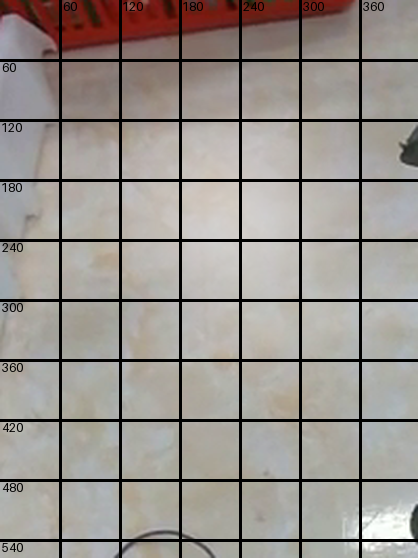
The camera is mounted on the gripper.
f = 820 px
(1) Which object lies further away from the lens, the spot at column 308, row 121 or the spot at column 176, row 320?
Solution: spot at column 308, row 121
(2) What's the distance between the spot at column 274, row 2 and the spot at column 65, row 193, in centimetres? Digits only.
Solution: 21.3
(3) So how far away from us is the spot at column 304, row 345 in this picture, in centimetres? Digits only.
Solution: 44.6
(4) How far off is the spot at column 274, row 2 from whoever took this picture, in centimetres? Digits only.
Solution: 62.2
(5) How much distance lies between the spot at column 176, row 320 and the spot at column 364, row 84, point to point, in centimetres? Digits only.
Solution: 22.4
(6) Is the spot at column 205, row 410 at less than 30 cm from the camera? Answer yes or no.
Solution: no
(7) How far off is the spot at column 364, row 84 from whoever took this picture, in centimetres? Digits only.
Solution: 57.1
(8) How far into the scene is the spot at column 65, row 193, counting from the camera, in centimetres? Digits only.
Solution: 57.0
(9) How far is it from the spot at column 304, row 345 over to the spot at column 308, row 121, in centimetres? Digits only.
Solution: 18.3
